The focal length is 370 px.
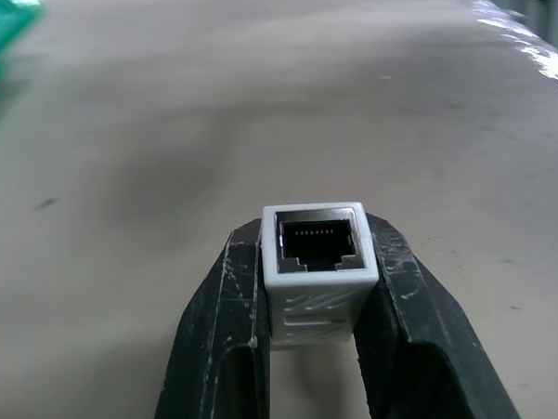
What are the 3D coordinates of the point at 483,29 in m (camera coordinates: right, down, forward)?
(0.121, -0.107, 0.216)

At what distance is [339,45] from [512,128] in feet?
0.323

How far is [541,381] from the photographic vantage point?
81mm

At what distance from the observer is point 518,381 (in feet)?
0.262

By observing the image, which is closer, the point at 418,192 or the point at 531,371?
the point at 531,371

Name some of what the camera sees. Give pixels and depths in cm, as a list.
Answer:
- white coupler (319, 250): 8.2 cm

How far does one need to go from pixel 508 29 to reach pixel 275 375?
24.3 centimetres

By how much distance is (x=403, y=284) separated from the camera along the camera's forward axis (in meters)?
0.066

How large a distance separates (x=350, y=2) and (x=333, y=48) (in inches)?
2.96

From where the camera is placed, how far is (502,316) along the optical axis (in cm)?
9.1

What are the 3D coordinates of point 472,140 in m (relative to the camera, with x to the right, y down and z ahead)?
(0.076, -0.027, 0.143)

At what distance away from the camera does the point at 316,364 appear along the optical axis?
0.083 m

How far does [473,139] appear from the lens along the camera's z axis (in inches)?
5.66

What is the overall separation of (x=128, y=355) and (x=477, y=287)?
89 mm

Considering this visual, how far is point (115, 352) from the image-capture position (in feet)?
0.272

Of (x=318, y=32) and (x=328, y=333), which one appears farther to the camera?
(x=318, y=32)

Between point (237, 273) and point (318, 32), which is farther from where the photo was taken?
point (318, 32)

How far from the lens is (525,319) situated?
91mm
